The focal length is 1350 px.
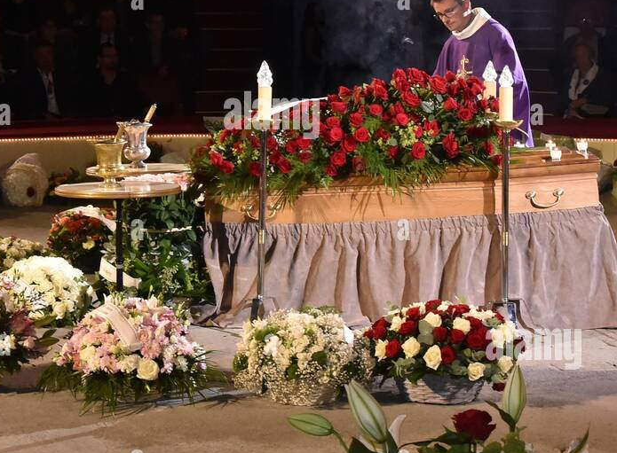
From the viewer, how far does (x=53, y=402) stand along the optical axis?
5.70m

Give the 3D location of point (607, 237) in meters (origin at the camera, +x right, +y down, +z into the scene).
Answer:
(1.58, 0.05, 7.21)

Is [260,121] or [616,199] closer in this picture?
[260,121]

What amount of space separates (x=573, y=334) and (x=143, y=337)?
2.49m

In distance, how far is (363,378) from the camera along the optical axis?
18.9 ft

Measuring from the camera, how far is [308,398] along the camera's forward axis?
5624 mm

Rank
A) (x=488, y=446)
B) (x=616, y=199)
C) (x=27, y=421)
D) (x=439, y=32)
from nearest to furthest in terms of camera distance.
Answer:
(x=488, y=446), (x=27, y=421), (x=616, y=199), (x=439, y=32)

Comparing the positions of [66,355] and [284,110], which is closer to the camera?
[66,355]

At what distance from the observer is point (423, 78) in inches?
283

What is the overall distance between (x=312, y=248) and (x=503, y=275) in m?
1.00

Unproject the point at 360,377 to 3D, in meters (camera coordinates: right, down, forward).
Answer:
(0.22, 0.63, 5.72)

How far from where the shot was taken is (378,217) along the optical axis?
275 inches

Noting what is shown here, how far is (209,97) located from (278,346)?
28.4ft

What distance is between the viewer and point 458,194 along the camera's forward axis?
7.04m

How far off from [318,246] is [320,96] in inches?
278

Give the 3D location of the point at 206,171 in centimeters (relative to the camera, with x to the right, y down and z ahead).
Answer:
(-55, -29, 720)

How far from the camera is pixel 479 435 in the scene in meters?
3.05

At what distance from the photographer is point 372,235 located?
697 centimetres

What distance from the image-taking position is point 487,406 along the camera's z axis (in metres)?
5.77

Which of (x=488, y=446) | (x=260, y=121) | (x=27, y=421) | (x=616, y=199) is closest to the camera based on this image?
(x=488, y=446)

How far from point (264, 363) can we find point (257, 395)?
208mm

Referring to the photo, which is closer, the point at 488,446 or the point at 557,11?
the point at 488,446

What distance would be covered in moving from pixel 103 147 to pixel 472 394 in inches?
82.2
